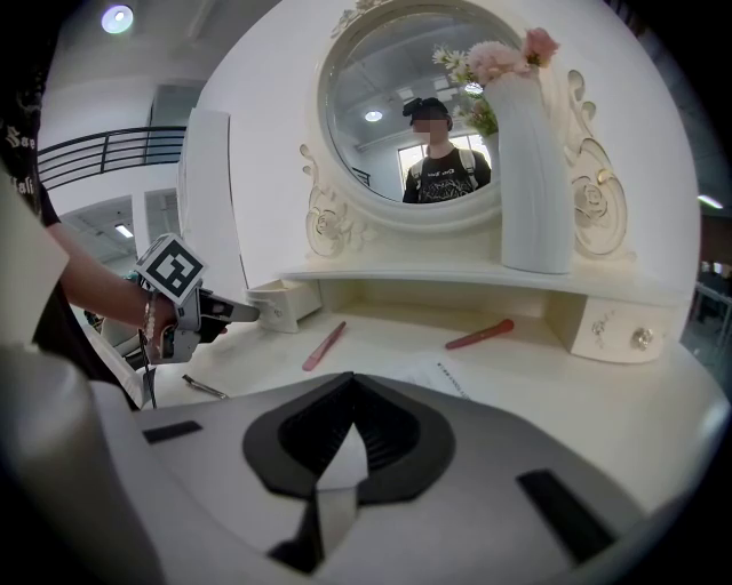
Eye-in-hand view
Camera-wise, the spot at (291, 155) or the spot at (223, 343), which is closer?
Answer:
spot at (223, 343)
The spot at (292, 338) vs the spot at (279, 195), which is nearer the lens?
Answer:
spot at (292, 338)
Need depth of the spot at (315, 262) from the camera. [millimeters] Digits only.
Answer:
458
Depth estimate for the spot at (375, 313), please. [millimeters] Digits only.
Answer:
317
